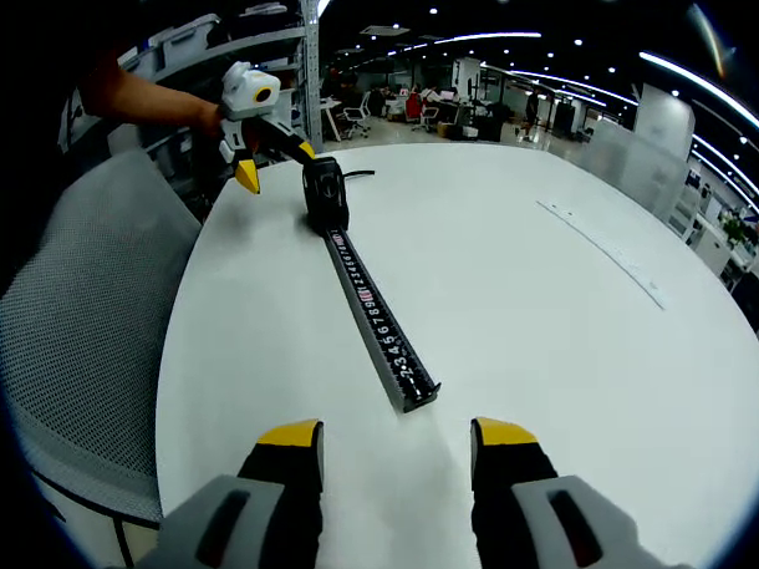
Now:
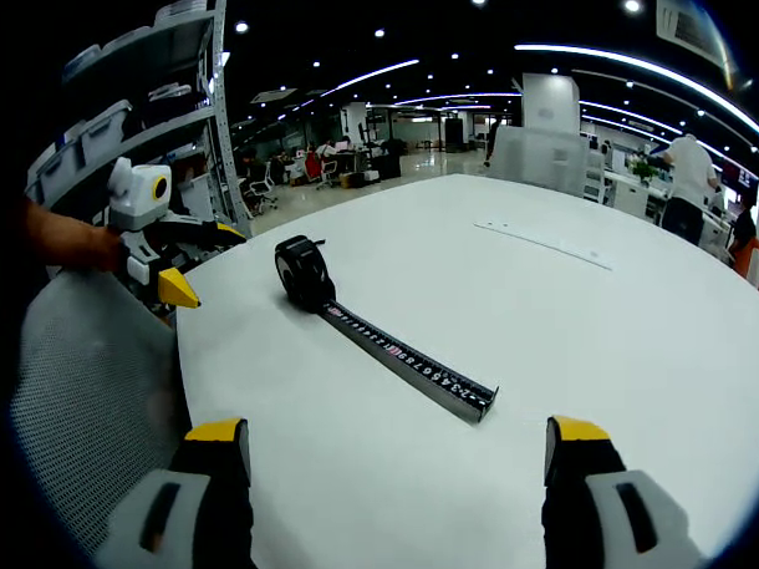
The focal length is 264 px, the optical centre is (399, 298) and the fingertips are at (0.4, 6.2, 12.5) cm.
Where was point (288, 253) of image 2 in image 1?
[311, 171]
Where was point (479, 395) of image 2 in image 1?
[419, 382]
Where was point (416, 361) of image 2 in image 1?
[379, 315]
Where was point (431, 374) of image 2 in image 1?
[385, 334]
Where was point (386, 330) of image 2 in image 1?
[371, 273]
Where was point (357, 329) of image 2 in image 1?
[347, 262]
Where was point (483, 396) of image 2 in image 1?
[422, 386]
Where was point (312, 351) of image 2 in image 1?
[297, 270]
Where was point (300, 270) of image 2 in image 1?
[315, 190]
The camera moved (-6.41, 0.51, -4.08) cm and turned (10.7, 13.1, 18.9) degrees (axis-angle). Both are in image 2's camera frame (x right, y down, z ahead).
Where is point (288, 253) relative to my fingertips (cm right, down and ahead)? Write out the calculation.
Match in image 1: (311, 171)
Lens distortion: too large to triangulate
Depth: about 29.4 cm
Right of the camera: about -13.3 cm
Down from the camera: about -5.5 cm
From the fingertips = (right, down, depth) - fingertips = (-13.3, -5.5, 29.4) - (0.4, 6.2, 12.5) = (-13.7, -11.7, 16.9) cm
Between the fingers? no
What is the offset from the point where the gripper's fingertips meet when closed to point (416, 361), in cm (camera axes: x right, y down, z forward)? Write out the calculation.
Match in image 1: (379, 315)
Lens distortion: small
Corrected for the turn = (379, 315) rotated by (-10.7, -13.1, -18.9) degrees = (331, 383)
Shift in x = 331 - 416 = -85 px
Pixels from centre = 331 - 399 = -68 px
Depth = (focal length * move right - pixels from centre * move ahead) / shift = (264 * (-6.41) - (-68) * (-4.08)) / (-85) = (-1692.24 - 277.44) / (-85) = -1969.68 / (-85) = 23.2 cm
Right of the camera: about 1.5 cm
Down from the camera: about 5.7 cm
From the fingertips = (right, down, depth) - fingertips = (1.5, 5.7, 23.2) - (0.4, 6.2, 12.5) = (1.1, -0.5, 10.7) cm
Between the fingers? no
